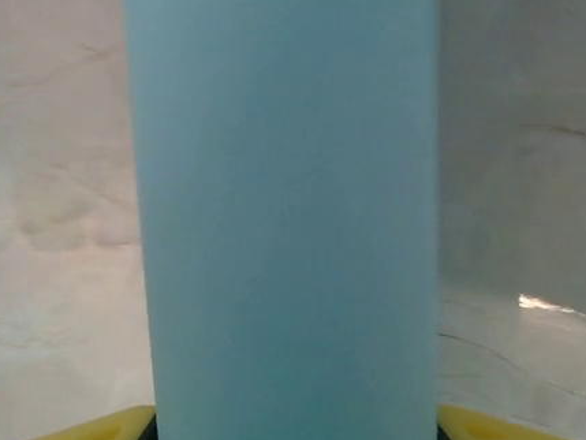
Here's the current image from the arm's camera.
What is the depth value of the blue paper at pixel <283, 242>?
67 millimeters
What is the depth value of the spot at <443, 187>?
111 millimeters
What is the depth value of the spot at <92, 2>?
133 millimeters
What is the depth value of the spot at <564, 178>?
100 millimeters
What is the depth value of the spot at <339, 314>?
68 millimeters
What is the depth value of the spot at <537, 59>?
95 millimeters
